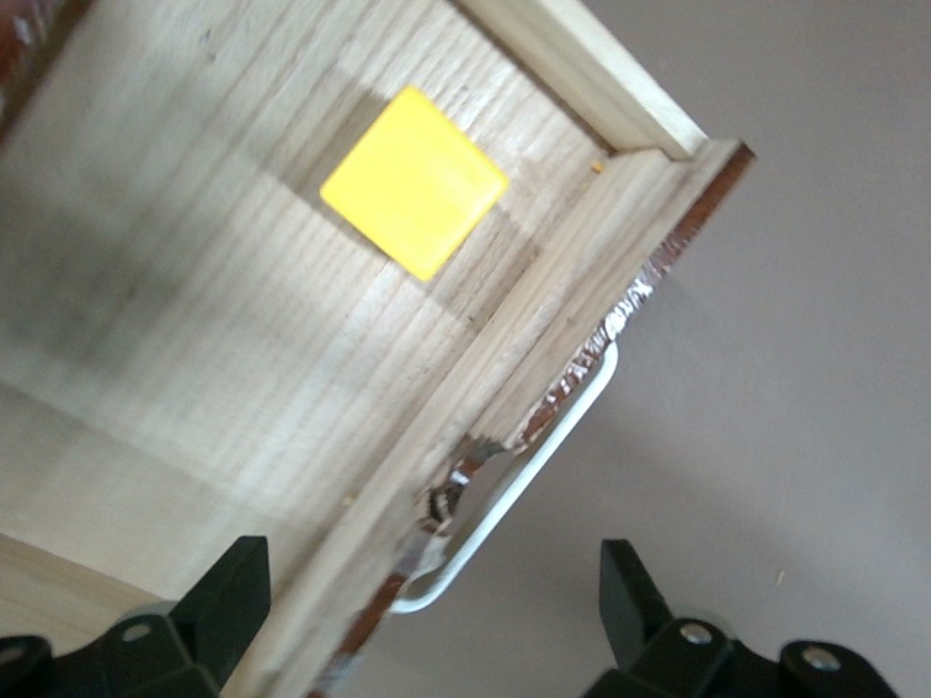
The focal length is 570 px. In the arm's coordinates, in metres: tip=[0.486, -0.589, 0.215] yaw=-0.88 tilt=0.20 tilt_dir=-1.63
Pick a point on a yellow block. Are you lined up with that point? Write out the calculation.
Yellow block: pixel (415, 185)
Where the gripper would land: (416, 443)
Error right in the image ≈ 0.005 m
Error up in the image ≈ 0.114 m
Image right, in the arm's axes = (cos(yaw), sin(yaw)) = (cos(-0.88), sin(-0.88)) = (0.637, -0.771)
Image up, in the arm's axes = (-sin(yaw), cos(yaw)) = (0.771, 0.637)
Move = error right · image right + error up · image up = 0.005 · (0.637, -0.771) + 0.114 · (0.771, 0.637) = (0.091, 0.069) m
New position = tip + move = (0.486, -0.589) + (0.091, 0.069) = (0.577, -0.520) m
Distance to move = √(0.091² + 0.069²) = 0.114 m
Lined up (within 0.02 m)? 0.114 ≥ 0.02, so no
